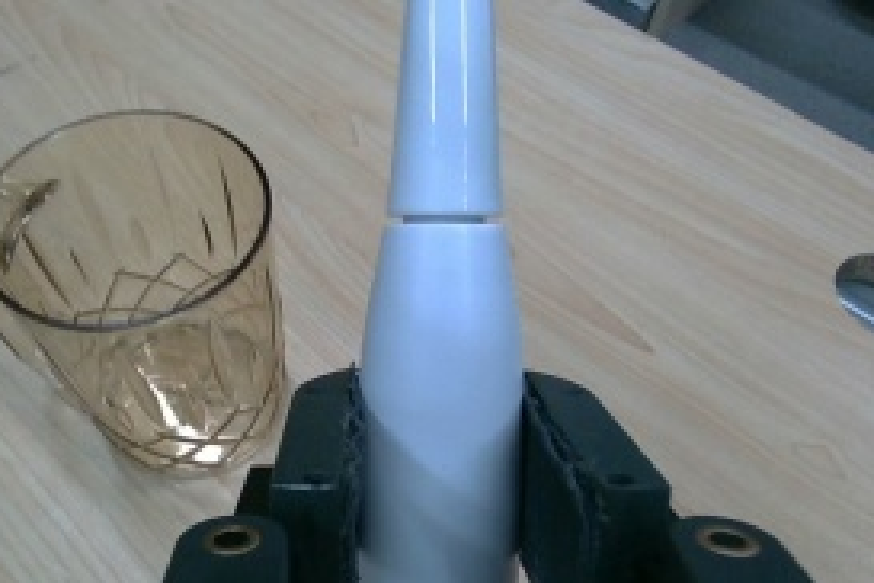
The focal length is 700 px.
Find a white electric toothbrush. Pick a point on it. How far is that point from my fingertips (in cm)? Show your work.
Where the fingertips would meet: at (431, 424), depth ≈ 11.2 cm
White electric toothbrush: at (437, 482), depth ≈ 9.0 cm
Forward = object depth − fingertip depth = 9.0 − 11.2 = -2.2 cm
Right of the fingertips ≈ -0.1 cm
Down from the fingertips ≈ 0.6 cm
Total distance = √(forward² + right² + down²) = √((-2.2)² + (-0.1)² + 0.6²) = 2.3 cm
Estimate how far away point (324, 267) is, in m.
0.303
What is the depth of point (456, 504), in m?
0.090
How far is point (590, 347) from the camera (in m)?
0.287
